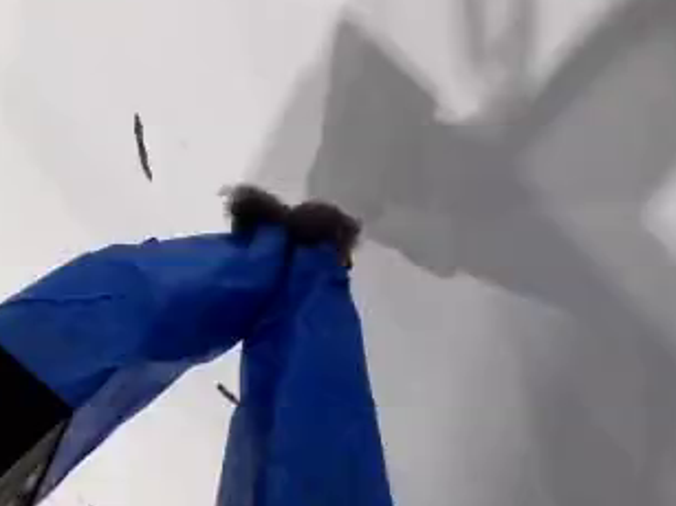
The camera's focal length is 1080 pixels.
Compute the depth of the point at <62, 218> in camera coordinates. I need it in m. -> 0.200
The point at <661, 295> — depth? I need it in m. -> 0.130
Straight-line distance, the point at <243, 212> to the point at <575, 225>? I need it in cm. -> 5.5
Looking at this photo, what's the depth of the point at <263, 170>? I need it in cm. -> 16.5
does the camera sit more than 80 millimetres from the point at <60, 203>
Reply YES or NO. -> YES
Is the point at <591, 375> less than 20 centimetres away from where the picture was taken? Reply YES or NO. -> YES
